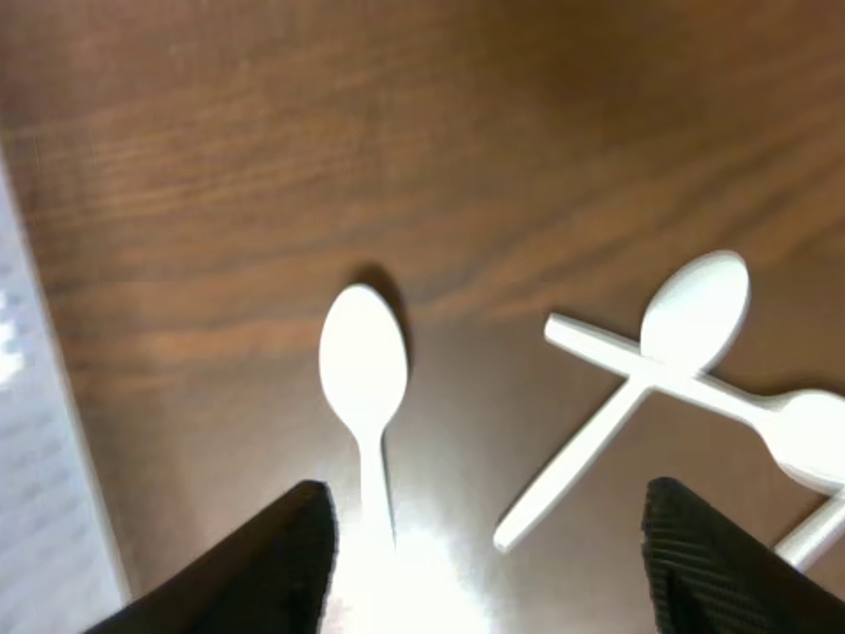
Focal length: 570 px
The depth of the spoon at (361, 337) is 25.7 cm.
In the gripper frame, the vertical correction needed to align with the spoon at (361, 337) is 4.5 cm down.
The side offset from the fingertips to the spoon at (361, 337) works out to 5.4 cm to the left.
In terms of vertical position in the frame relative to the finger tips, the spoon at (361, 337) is further up.
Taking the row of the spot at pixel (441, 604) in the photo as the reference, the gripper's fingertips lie above it.
